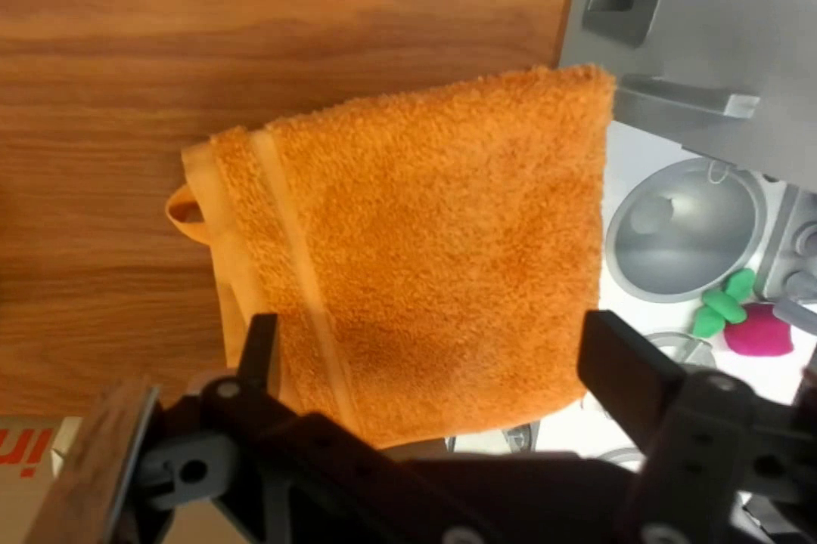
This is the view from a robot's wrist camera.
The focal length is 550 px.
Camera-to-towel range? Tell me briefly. Close to 252 mm.
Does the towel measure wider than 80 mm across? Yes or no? Yes.
